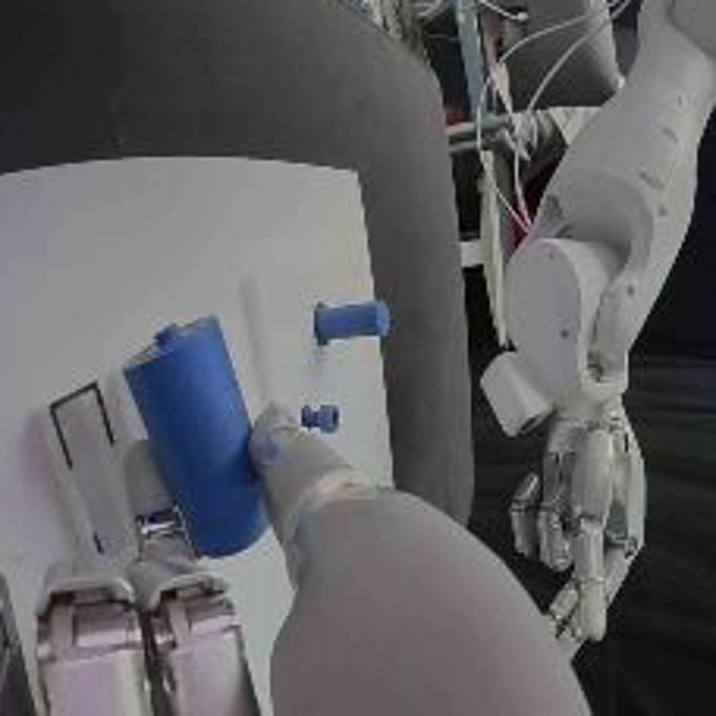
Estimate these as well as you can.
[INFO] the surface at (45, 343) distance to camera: 0.116 meters
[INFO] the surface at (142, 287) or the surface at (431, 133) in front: The surface at (142, 287)
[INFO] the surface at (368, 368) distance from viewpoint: 0.330 meters
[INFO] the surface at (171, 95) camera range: 0.179 meters
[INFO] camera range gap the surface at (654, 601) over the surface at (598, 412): 0.503 meters
